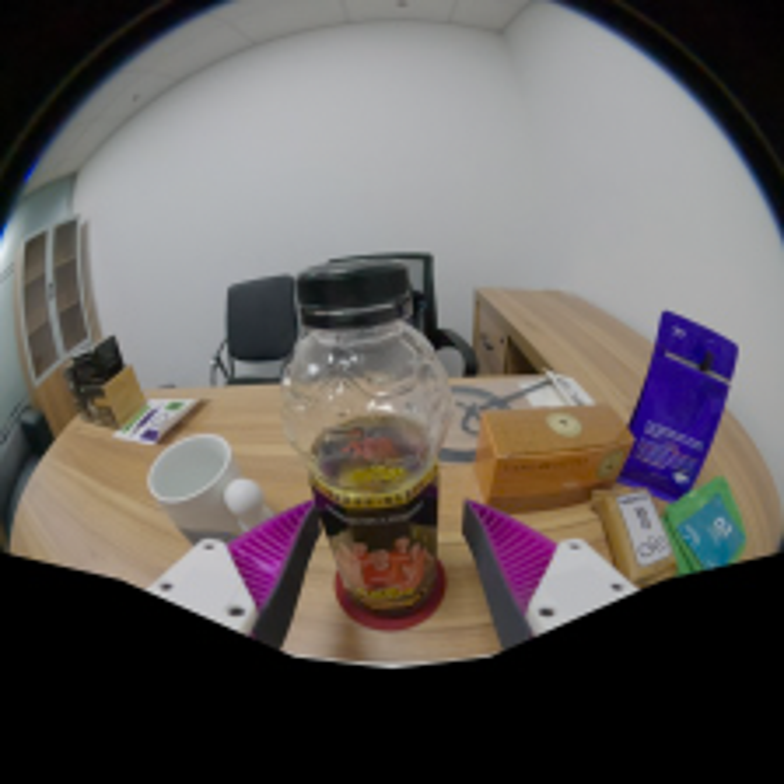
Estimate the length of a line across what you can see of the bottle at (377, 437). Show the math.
True span ≈ 5.7 cm
Edge pixels: (296, 444), (447, 432)
Apparent span = sqrt((447 - 296)^2 + (444 - 432)^2) = 151 px
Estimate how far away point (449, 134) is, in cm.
107.6
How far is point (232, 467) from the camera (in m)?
0.218
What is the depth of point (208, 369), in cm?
166.6
